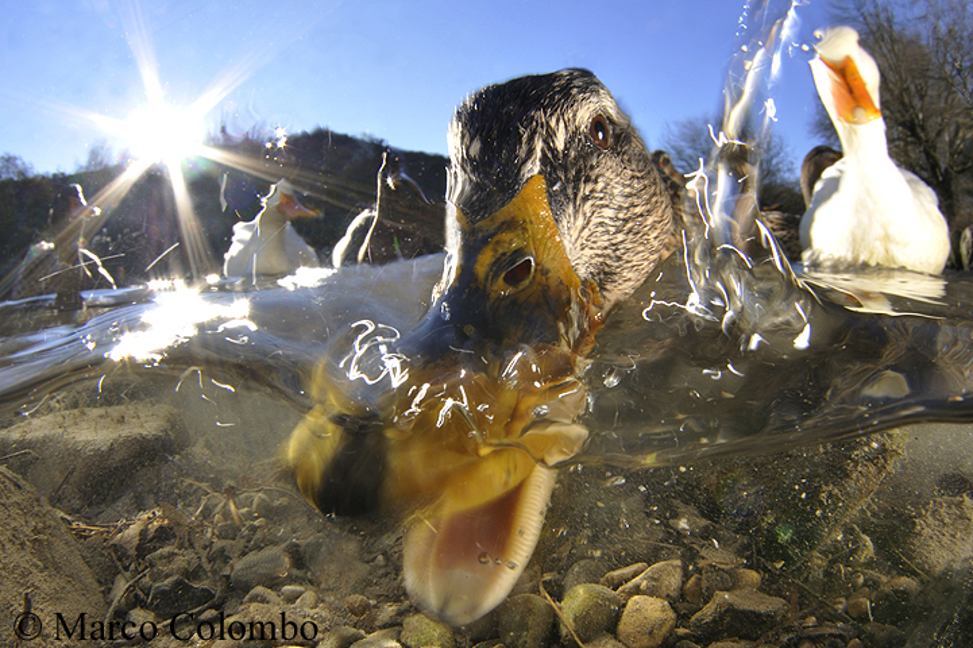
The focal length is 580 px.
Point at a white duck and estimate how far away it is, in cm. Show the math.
Pixel: (865, 176)
Opposite edges: (830, 30), (887, 265)
Size in the image = √((887 - 830)² + (265 - 30)²) = 242 px
Actual size ≈ 32.0 cm
Depth = focal length · actual size / size in the image = 580 · 32.0 / 242 = 76.7 cm
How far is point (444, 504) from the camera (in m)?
0.419
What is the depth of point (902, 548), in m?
0.439
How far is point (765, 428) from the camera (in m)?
0.502
